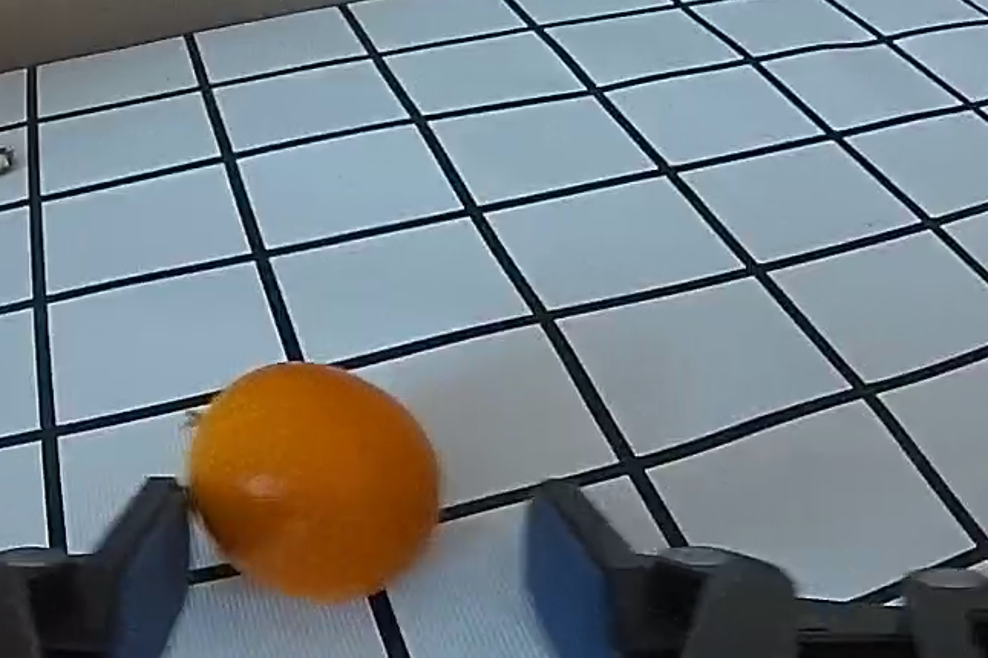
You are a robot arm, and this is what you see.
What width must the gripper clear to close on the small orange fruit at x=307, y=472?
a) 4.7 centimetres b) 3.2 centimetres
b

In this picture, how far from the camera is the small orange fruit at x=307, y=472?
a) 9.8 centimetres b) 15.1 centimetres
b

